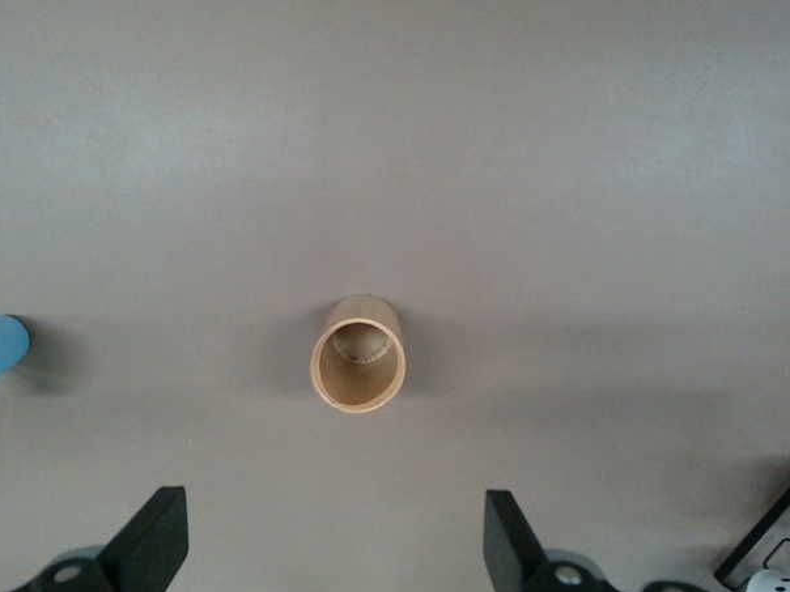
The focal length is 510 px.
Approach-axis distance from fingertips to the tan cup, please. 36.9 cm
gripper axis vs the tan cup: inside 2 cm? Reply YES or NO. NO
